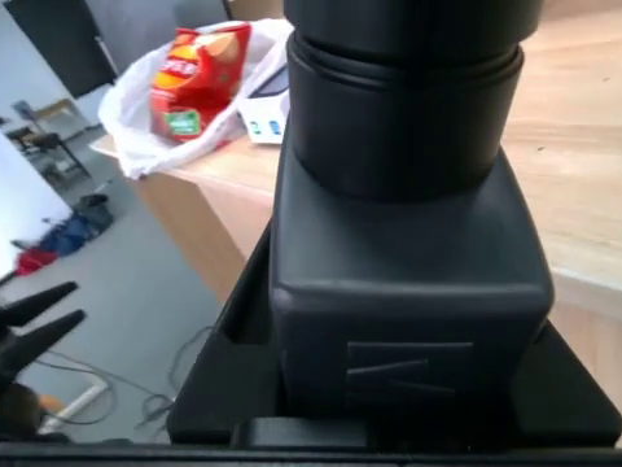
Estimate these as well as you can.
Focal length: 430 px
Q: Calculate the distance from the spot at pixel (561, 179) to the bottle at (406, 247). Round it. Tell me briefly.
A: Close to 0.22 m.
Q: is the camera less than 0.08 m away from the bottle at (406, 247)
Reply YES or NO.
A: YES
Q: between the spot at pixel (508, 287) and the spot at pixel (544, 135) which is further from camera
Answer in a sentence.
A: The spot at pixel (544, 135) is the farther one.
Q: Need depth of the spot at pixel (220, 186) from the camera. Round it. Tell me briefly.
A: Approximately 0.52 m.
